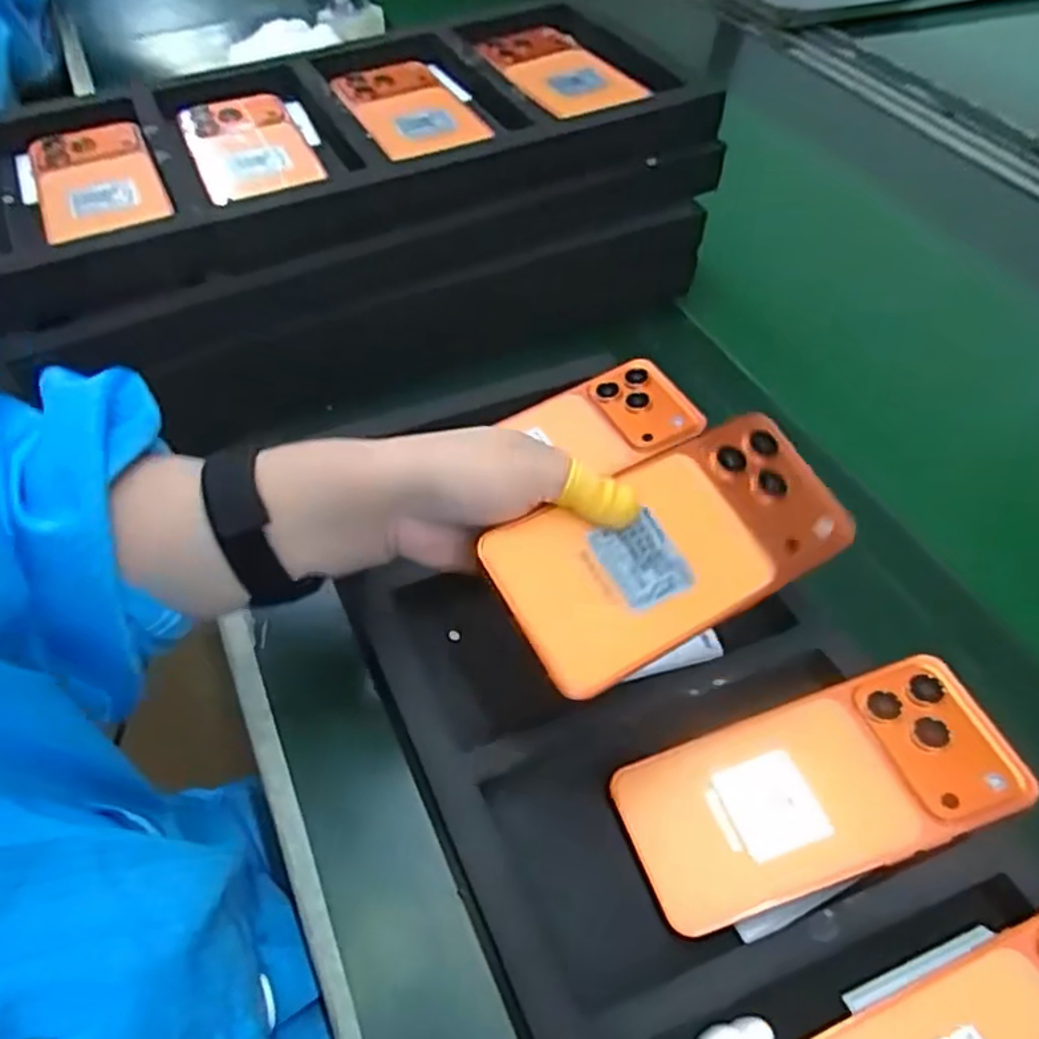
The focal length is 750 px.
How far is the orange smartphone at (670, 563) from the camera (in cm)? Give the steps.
Edges: (520, 630), (806, 464)
True span across the view ≈ 13.8 cm
Span in pixels = √((806 - 520)² + (630 - 464)²) = 331 px
Depth = focal length · true span / span in pixels = 750 · 13.8 / 331 = 31.3 cm
